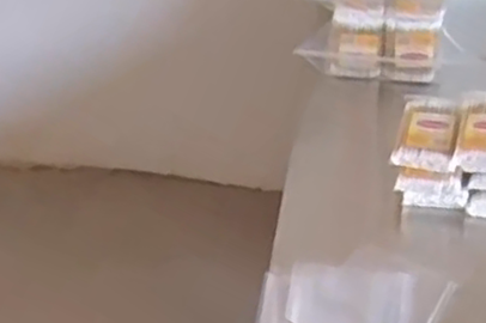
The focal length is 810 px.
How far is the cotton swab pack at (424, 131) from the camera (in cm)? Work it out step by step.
Endpoints: (434, 97), (420, 171)
True span ≈ 6.9 cm
Span in the image = √((434 - 420)² + (171 - 97)²) = 75 px
Distance = focal length × true span / span in the image = 810 × 6.9 / 75 = 74.5 cm
